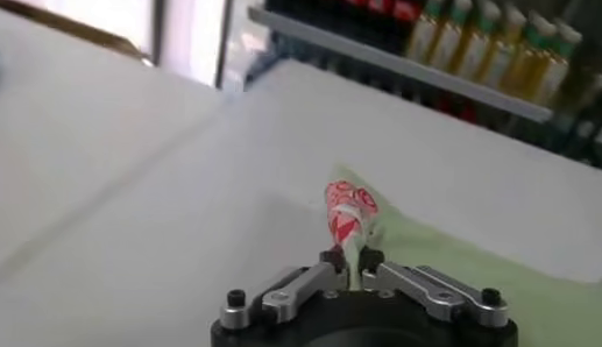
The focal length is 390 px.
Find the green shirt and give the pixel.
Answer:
[505,288]

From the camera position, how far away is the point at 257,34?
1515 millimetres

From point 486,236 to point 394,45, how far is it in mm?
822

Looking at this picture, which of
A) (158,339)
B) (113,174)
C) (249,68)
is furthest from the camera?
(249,68)

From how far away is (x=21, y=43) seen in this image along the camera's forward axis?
0.416 meters

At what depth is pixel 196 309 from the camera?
217 millimetres

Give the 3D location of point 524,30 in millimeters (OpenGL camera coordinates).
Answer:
(596, 380, -969)

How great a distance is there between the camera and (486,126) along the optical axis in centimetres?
121.2

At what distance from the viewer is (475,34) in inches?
38.15

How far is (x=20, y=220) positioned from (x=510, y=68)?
42.93 inches

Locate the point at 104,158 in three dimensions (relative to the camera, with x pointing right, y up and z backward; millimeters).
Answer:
(-148, 11, -300)

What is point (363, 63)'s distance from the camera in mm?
1249

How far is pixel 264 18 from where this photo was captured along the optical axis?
42.61 inches

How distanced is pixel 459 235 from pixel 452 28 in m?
0.827

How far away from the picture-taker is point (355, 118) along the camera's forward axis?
1.533 feet

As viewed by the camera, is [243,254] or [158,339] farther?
[243,254]

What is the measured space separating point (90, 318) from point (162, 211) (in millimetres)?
85

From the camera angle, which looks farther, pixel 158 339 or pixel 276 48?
pixel 276 48
